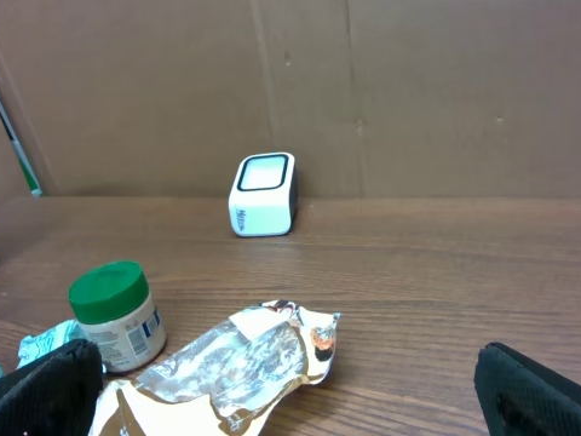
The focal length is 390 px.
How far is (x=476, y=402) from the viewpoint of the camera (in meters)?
0.280

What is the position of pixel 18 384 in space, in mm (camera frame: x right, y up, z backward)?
(-48, -30, -69)

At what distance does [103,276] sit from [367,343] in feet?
0.810

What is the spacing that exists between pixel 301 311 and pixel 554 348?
0.675 ft

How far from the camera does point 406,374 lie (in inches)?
12.27

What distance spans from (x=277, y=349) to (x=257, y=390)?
0.037 meters

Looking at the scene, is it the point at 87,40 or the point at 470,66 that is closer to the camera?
the point at 470,66

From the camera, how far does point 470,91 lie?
51.9cm

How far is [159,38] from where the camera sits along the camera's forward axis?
667 millimetres

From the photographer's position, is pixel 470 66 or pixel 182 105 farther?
pixel 182 105

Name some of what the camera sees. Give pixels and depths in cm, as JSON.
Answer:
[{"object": "cardboard wall", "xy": [392, 84], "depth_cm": 55.2}]

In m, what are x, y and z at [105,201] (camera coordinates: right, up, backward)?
(-0.391, 0.034, -0.831)

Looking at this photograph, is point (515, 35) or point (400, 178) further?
point (400, 178)

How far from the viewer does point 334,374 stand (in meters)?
0.323

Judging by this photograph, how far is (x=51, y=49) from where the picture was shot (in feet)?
2.536

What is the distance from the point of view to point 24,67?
2.710ft

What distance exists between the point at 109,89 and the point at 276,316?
632 mm

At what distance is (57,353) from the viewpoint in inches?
3.21
